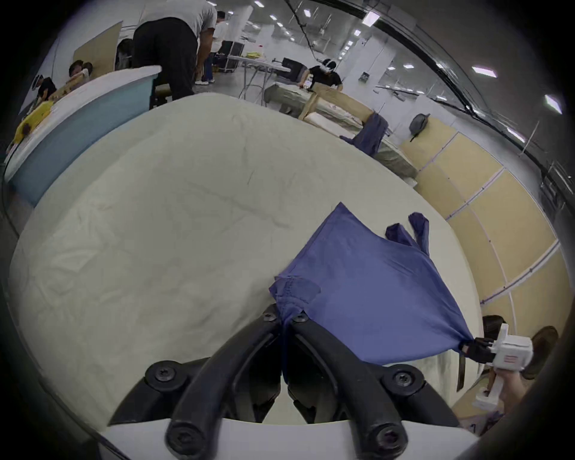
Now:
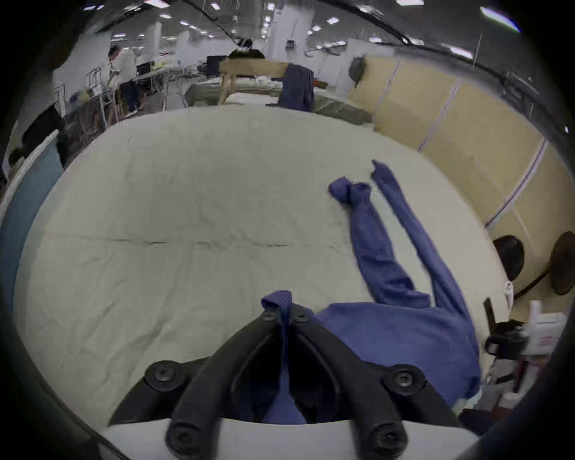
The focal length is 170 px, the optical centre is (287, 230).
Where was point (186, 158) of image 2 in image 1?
[297, 167]
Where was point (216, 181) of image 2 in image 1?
[322, 198]
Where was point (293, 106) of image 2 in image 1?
[360, 147]
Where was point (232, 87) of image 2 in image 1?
[313, 106]
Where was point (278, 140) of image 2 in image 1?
[356, 181]
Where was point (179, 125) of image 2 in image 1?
[281, 129]
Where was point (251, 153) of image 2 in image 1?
[341, 185]
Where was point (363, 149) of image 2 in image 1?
[407, 208]
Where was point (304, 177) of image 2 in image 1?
[371, 218]
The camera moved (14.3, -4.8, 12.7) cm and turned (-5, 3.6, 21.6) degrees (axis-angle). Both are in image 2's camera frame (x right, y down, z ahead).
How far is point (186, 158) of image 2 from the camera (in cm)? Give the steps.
In image 1: (297, 167)
Lens distortion: too large to triangulate
Estimated depth ~ 30.0 cm
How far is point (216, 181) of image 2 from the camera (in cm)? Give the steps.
In image 1: (322, 198)
Lens distortion: too large to triangulate
Estimated depth ~ 27.4 cm
